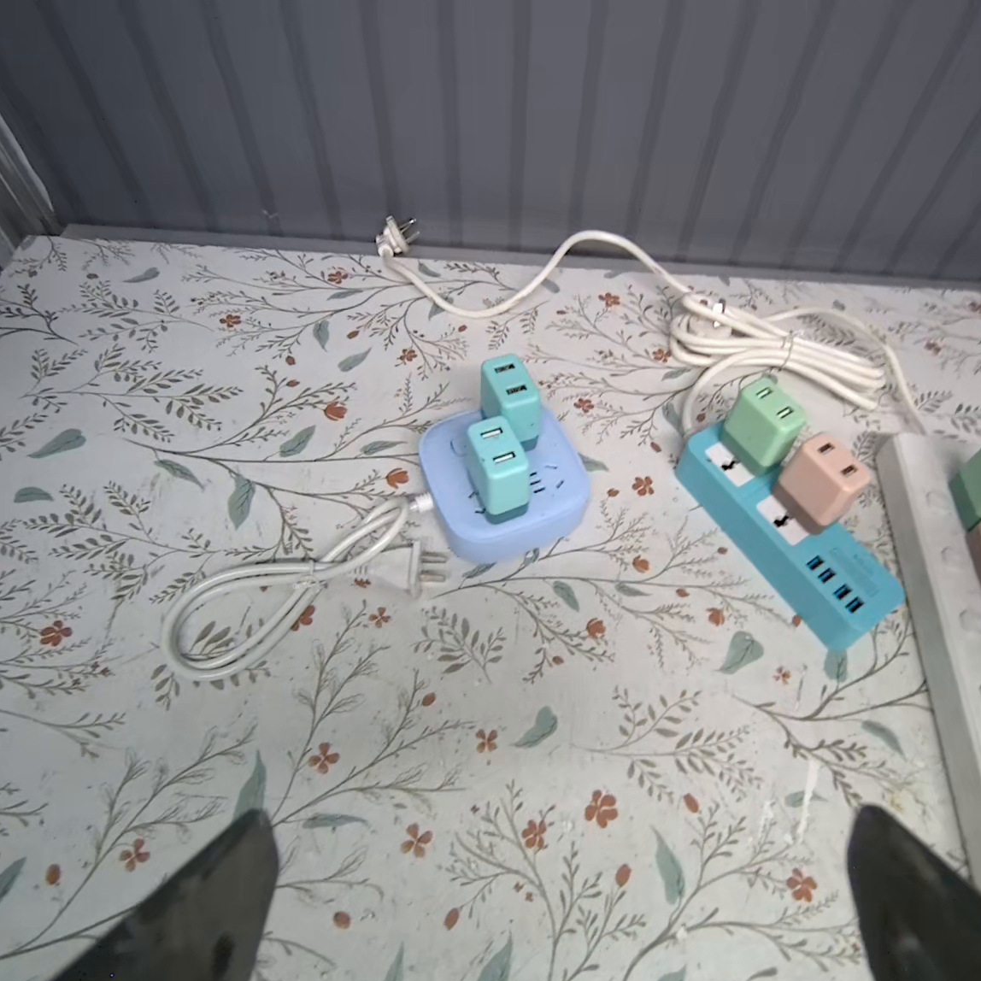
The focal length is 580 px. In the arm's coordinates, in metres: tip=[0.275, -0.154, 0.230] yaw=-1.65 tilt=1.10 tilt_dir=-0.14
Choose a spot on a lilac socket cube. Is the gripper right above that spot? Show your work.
Lilac socket cube: at (516, 531)
Spot straight below the gripper: (503, 926)
Offset right in the picture ≈ -0.003 m
Offset up in the picture ≈ 0.184 m
Picture right, in the arm's axes = (cos(yaw), sin(yaw)) = (cos(-1.65), sin(-1.65)) = (-0.079, -0.997)
Picture up, in the arm's axes = (-sin(yaw), cos(yaw)) = (0.997, -0.079)
Move = offset right × picture right + offset up × picture up = -0.003 × (-0.079, -0.997) + 0.184 × (0.997, -0.079) = (0.184, -0.012) m
Target = tip + move = (0.275, -0.154) + (0.184, -0.012) = (0.459, -0.166) m
Length of the move = √(0.184² + (-0.012)²) = 0.184 m
Lined up (within 0.02 m)? 0.184 ≥ 0.02, so no
